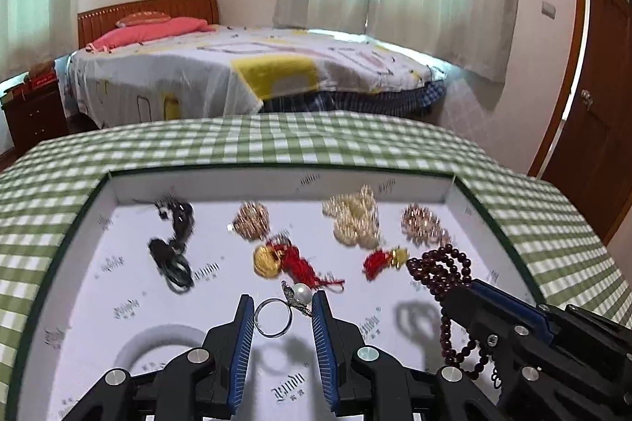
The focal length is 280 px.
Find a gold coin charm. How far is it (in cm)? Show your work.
Position in the image: (266, 261)
Opposite edges: (262, 244), (269, 279)
Size in the image = sqrt((269 - 262)**2 + (279 - 244)**2) = 36 px
True size ~ 2.3 cm
Distance = focal length * true size / size in the image = 280 * 2.3 / 36 = 17.9 cm
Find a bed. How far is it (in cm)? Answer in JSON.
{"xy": [257, 70], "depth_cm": 44.9}
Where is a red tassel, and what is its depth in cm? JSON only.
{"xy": [303, 268], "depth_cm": 17.3}
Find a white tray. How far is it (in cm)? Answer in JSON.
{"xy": [53, 274], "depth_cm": 12.7}
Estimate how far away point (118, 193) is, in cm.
21.3
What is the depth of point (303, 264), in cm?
17.4
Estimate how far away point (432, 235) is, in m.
0.213
